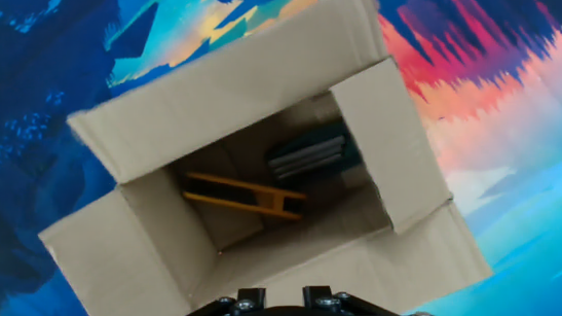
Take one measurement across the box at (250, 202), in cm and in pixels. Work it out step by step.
Actual span ≈ 25.1 cm
Opposite edges: (69, 281), (422, 129)
Span in pixels = √((422 − 69)² + (281 − 129)²) = 384 px
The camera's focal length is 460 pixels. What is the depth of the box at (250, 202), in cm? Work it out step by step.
Distance from the camera = focal length × actual span / span in pixels = 460 × 25.1 / 384 = 30.1 cm
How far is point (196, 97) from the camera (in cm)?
29.8
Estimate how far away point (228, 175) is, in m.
0.457
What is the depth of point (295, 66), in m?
0.297
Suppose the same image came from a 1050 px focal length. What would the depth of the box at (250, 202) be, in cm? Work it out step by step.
Distance from the camera = focal length × actual span / span in pixels = 1050 × 25.1 / 384 = 68.6 cm
